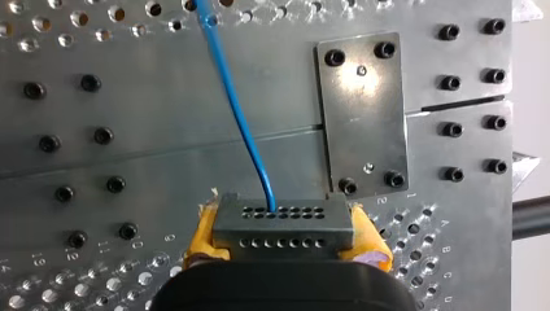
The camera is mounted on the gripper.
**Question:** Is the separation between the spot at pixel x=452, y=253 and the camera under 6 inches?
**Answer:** No

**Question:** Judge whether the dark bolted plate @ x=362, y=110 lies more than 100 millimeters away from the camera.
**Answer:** Yes

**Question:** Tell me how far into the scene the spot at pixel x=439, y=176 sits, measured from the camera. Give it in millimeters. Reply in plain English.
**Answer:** The distance from the camera to the spot at pixel x=439, y=176 is 260 millimeters.

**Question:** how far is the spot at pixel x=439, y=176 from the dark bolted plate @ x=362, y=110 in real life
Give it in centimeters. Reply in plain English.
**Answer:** The real-world distance between the dark bolted plate @ x=362, y=110 and the spot at pixel x=439, y=176 is approximately 7.2 centimeters.

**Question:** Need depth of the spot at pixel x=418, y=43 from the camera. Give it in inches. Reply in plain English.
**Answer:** Looking through the camera, the spot at pixel x=418, y=43 is about 9.4 inches away.

